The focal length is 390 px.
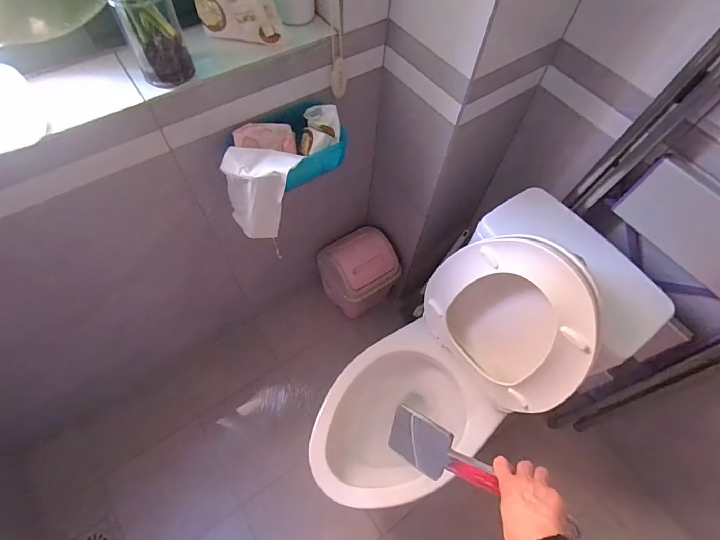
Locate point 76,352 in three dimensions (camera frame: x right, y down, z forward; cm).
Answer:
(-73.2, 21.4, 99.8)

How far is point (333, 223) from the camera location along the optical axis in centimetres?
125.7

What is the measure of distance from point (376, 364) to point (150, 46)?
2.864 ft

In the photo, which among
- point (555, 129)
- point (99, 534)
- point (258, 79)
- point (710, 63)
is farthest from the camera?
point (99, 534)

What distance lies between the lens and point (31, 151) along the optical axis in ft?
1.832

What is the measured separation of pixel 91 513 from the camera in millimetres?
1100

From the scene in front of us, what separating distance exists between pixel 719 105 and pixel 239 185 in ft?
2.537

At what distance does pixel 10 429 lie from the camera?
0.956 metres

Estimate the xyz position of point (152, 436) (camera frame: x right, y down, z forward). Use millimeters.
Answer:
(-642, 515, 1196)

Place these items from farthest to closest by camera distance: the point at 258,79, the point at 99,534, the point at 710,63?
the point at 99,534
the point at 258,79
the point at 710,63

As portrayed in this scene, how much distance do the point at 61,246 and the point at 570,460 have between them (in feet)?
4.911

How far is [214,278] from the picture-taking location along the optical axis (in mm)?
1120

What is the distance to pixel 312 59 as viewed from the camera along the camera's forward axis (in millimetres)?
732

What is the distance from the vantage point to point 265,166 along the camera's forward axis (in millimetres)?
704

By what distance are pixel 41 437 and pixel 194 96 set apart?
986 mm

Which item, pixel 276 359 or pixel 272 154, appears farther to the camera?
pixel 276 359

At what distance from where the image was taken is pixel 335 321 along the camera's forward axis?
1.425 metres

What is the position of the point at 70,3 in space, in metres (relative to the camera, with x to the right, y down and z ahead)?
(-0.273, -0.252, 0.365)

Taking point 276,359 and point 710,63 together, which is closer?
point 710,63

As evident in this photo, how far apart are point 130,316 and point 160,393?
30.2 centimetres

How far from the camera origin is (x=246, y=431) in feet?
4.280

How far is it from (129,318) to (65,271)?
25.4 cm
